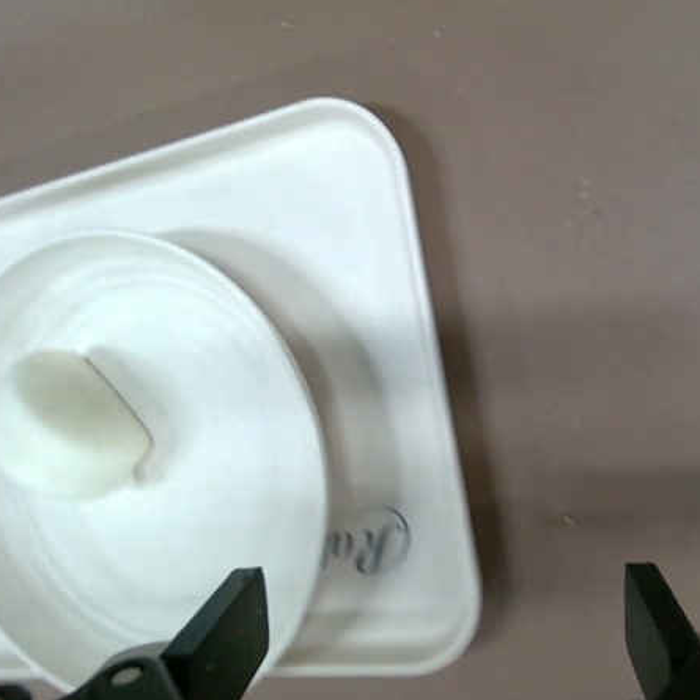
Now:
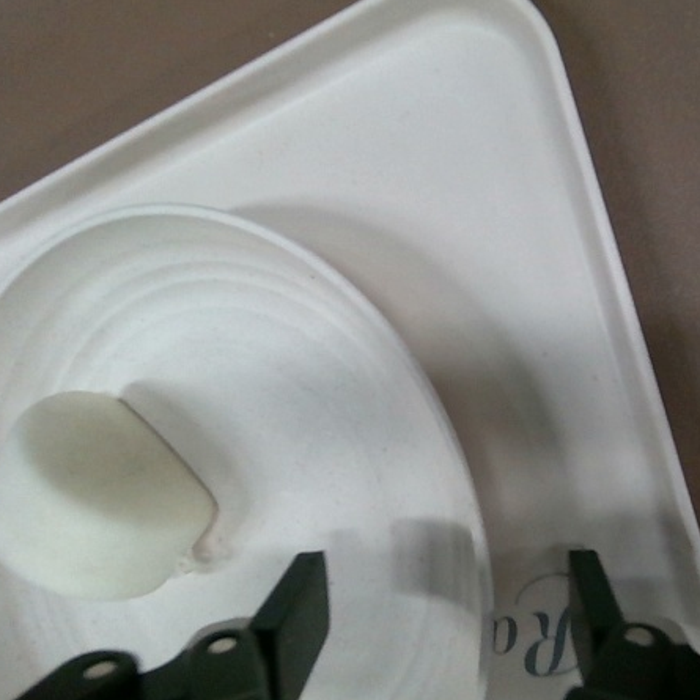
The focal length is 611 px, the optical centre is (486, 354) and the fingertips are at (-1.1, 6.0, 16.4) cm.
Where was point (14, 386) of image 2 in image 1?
[3, 339]
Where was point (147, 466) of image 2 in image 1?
[103, 410]
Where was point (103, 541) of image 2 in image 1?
[69, 460]
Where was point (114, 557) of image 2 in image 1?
[75, 472]
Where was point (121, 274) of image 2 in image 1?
[93, 268]
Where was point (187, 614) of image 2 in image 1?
[124, 519]
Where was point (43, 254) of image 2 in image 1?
[28, 254]
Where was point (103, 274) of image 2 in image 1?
[79, 266]
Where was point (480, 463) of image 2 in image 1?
[336, 423]
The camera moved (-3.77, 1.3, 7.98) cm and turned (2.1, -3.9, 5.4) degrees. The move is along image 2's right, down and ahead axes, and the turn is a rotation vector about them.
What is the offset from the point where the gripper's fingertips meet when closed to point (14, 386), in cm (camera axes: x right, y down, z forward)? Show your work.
In image 1: (3, 339)
Lens distortion: small
With the camera's turn undone = (3, 339) rotated by (-2.1, 3.9, -5.4) degrees = (68, 403)
Shift in x = 68 - 14 = 54 px
Pixels from centre = 68 - 486 = -418 px
Depth = (focal length * move right - pixels from centre * move ahead) / shift = (611 * (-3.77) - (-418) * 7.98) / 54 = (-2303.47 - (-3335.64)) / 54 = 1032.17 / 54 = 19.1 cm
Right of the camera ≈ -14.9 cm
Down from the camera ≈ 1.0 cm
From the fingertips = (right, down, depth) - fingertips = (-14.9, 1.0, 19.1) - (-1.1, 6.0, 16.4) = (-13.8, -5.0, 2.7) cm
Between the fingers? no
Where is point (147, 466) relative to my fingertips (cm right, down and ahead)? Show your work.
In image 1: (103, 410)
Lens distortion: small, but the point shifts too little to triangulate reliably
Depth by eye ≈ 18.1 cm
Right of the camera ≈ -10.2 cm
Down from the camera ≈ 3.3 cm
From the fingertips = (right, down, depth) - fingertips = (-10.2, 3.3, 18.1) - (-1.1, 6.0, 16.4) = (-9.1, -2.7, 1.7) cm
Between the fingers? no
